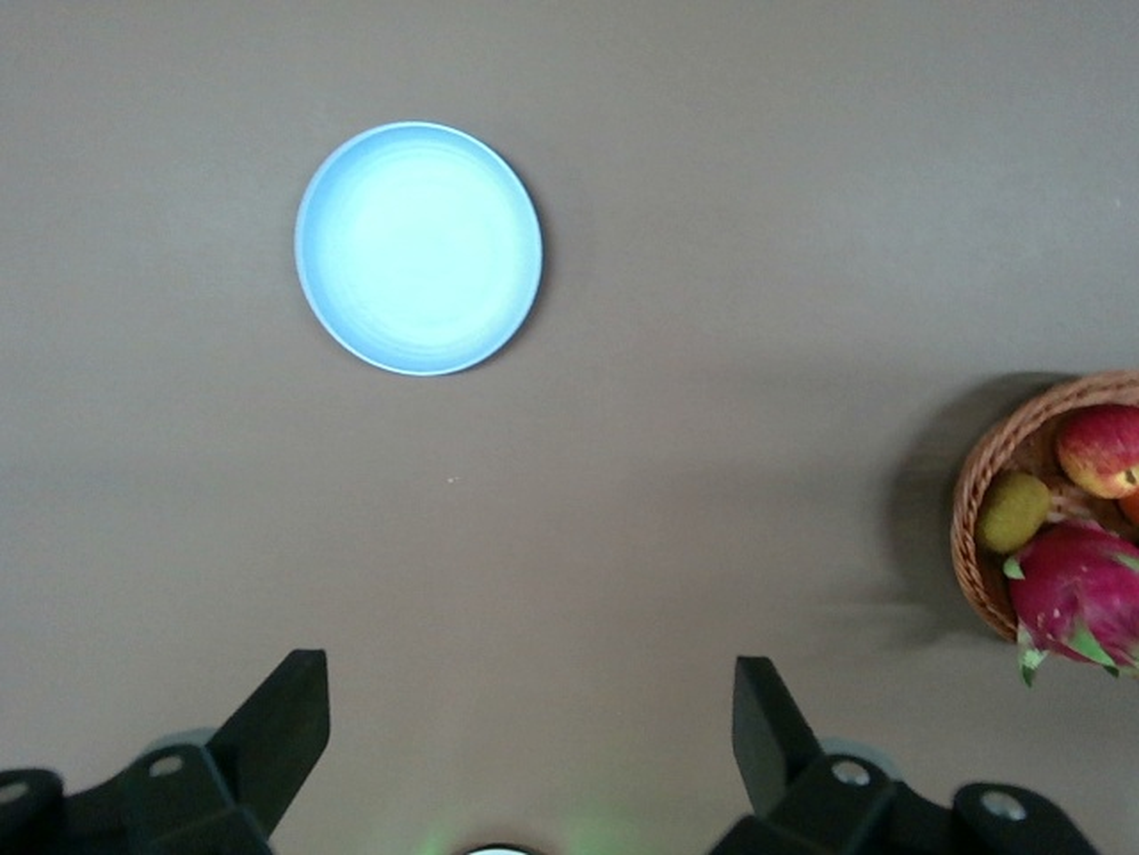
the blue plate width estimate: 0.200 m
depth to the blue plate: 0.562 m
measured depth of the apple at column 1097, row 440: 0.526 m
